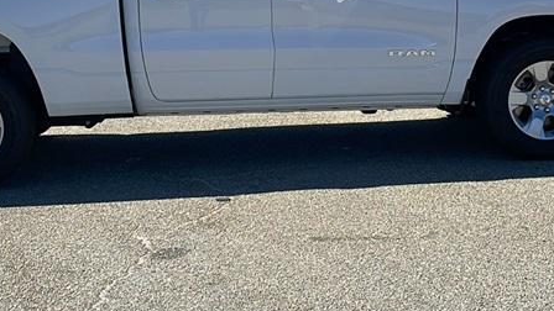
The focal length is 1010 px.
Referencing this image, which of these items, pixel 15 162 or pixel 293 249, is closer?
pixel 293 249

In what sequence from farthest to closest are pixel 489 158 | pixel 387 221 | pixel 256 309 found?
pixel 489 158 → pixel 387 221 → pixel 256 309

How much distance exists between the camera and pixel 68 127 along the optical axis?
8.51 meters

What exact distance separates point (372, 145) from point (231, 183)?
1417 mm

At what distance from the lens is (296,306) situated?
4.41 metres

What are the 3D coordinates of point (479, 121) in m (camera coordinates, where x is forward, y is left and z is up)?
(7.03, -1.42, 0.24)

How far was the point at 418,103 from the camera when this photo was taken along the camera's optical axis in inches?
262

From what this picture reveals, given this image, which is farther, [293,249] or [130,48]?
[130,48]

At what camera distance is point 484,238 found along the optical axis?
5198mm

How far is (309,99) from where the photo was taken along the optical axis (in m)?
6.54

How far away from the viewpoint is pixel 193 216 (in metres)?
5.77

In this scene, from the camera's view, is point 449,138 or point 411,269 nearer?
point 411,269

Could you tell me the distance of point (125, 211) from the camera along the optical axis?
5.91m

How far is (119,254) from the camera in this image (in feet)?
16.9

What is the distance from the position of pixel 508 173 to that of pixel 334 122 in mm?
2154

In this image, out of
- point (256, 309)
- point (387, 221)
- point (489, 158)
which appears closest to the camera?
point (256, 309)

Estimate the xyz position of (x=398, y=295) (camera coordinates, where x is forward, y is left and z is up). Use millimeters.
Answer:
(4486, -538, -616)

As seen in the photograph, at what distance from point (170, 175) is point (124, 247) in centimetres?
150

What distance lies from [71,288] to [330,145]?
10.4 feet

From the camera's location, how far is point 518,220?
549 cm

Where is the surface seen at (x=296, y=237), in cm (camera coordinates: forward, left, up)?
(534, -10, -43)

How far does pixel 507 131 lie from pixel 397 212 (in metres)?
1.34

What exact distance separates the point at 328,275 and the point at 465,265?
660 millimetres
